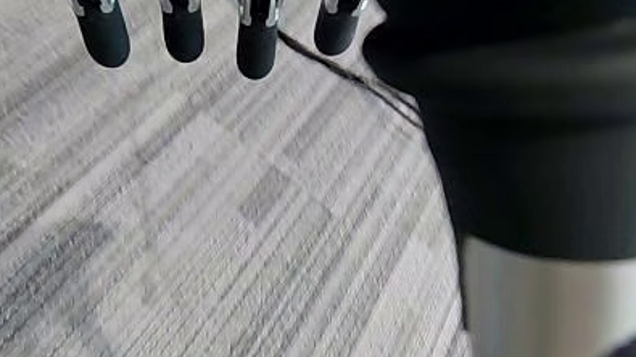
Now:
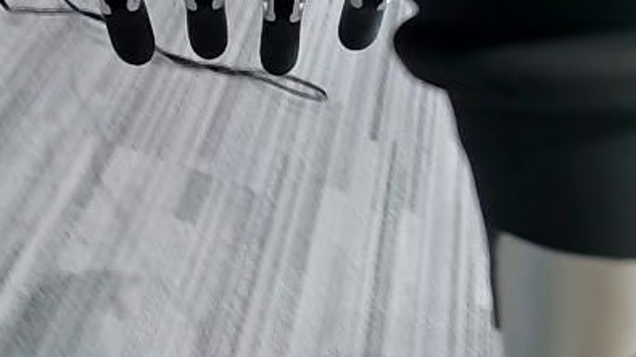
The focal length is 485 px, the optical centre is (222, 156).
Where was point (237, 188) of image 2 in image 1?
[314, 204]
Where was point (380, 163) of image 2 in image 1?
hidden
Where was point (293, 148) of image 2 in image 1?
[389, 182]
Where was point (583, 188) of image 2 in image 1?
on the gripper
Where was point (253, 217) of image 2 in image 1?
[324, 243]
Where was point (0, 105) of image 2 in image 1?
hidden
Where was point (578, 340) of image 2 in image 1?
on the gripper
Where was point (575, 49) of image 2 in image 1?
on the gripper
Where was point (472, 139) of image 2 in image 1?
on the gripper
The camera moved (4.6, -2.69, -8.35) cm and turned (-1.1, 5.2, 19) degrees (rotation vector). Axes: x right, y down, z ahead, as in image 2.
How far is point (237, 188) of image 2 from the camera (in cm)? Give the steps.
Match in image 1: (314, 204)
Lens distortion: small
Without the rotation = (314, 204) rotated by (1.1, -5.2, -19) degrees = (279, 169)
Shift in x = 279 - 237 = 42 px
Pixels from centre = 279 - 222 = 57 px
Depth = (focal length · move right - pixels from centre · move ahead) / shift = (485 · 4.6 - 57 · (-8.35)) / 42 = (2231 - (-475.95)) / 42 = 2706.95 / 42 = 64.5 cm
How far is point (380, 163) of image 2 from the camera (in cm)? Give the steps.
Match in image 1: hidden, so can't triangulate
Depth ≈ 71.6 cm
